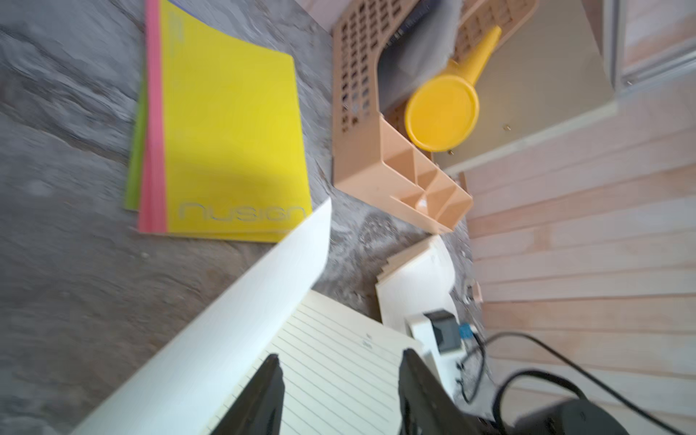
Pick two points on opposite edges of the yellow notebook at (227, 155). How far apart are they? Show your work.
Physical size ≈ 20.6 cm
Endpoints: (225, 238), (230, 37)
Apparent size = √((230 − 225)² + (238 − 37)²) = 201 px
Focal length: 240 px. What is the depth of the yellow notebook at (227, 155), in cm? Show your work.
Distance from the camera = focal length × physical size / apparent size = 240 × 20.6 / 201 = 24.6 cm
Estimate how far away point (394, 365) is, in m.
0.21
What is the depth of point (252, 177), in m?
0.24
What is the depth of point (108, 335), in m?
0.17
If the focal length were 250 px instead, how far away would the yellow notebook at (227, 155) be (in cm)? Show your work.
Distance from the camera = focal length × physical size / apparent size = 250 × 20.6 / 201 = 25.6 cm
